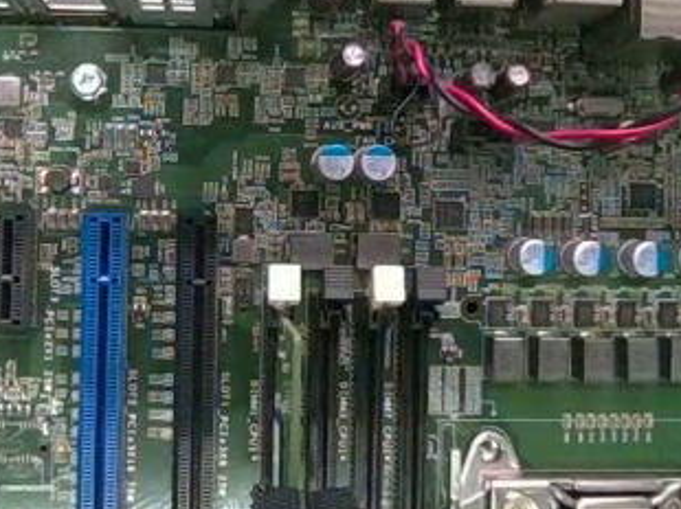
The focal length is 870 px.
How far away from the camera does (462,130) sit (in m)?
0.202

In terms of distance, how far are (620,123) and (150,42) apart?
0.366 ft

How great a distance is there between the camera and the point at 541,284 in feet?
0.679

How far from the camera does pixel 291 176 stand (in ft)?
0.648

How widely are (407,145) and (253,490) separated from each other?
0.282 feet

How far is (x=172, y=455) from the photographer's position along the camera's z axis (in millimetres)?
196

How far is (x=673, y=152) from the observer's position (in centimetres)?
21.1

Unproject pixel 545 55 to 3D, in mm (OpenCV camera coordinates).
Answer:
(48, -47, 205)

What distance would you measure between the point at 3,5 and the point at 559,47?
0.416 ft

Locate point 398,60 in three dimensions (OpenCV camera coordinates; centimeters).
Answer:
(1.2, -4.0, 17.6)

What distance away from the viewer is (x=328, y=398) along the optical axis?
199mm

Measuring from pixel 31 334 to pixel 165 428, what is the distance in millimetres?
37

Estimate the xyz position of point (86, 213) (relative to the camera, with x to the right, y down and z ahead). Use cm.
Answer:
(-5.5, -0.9, 18.4)

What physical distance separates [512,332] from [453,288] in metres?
0.017

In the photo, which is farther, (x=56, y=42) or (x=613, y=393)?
(x=613, y=393)

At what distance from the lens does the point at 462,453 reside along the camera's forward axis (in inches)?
8.08

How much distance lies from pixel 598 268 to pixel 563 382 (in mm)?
28

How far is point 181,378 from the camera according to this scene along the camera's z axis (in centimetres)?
19.4

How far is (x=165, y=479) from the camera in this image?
7.72 inches
